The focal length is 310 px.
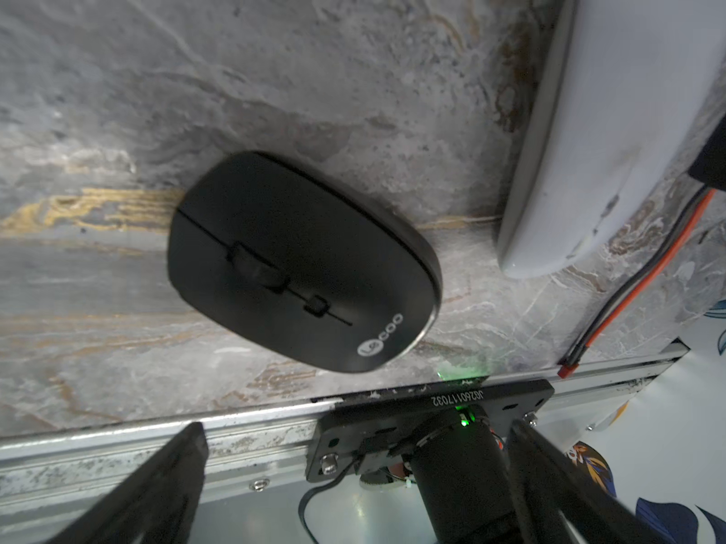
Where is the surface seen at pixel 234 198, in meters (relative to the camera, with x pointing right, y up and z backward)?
(-0.034, 0.018, -0.079)

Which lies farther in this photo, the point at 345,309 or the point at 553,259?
the point at 553,259

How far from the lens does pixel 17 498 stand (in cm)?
14.1

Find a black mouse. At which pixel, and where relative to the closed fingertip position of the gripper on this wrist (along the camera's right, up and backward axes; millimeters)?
(301, 264), offset (-18, 51, 7)

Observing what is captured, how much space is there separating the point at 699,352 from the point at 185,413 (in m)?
0.502

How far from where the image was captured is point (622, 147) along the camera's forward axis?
0.100 meters

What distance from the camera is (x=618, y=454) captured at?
0.400 m

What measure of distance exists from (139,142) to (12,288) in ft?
0.194

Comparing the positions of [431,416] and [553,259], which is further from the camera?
[431,416]

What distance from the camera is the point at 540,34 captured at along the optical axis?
9.4 cm

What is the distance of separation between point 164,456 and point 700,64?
18.4 cm

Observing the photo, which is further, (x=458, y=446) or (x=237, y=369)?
(x=458, y=446)

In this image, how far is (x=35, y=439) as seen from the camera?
4.95 inches

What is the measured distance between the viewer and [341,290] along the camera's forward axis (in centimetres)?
9.6

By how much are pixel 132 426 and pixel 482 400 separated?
0.707 ft

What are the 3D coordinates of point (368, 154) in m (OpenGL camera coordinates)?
(0.002, 0.037, -0.101)

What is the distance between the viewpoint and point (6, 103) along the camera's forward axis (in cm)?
6.6

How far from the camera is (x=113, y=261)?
94mm
